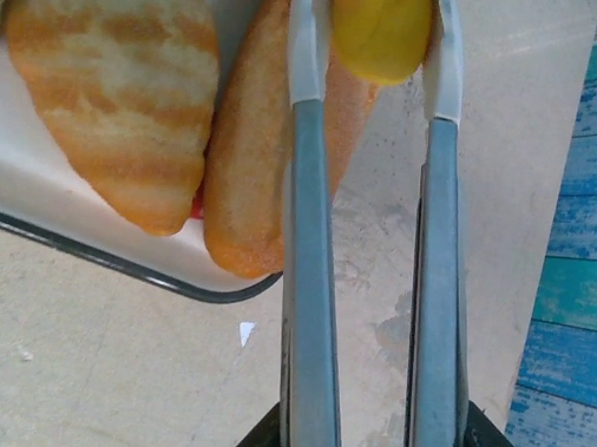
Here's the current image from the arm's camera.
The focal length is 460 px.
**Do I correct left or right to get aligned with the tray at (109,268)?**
left

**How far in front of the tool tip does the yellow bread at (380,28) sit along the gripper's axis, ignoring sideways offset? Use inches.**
2 in

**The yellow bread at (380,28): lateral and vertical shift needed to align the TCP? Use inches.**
right 0 in; up 3 in

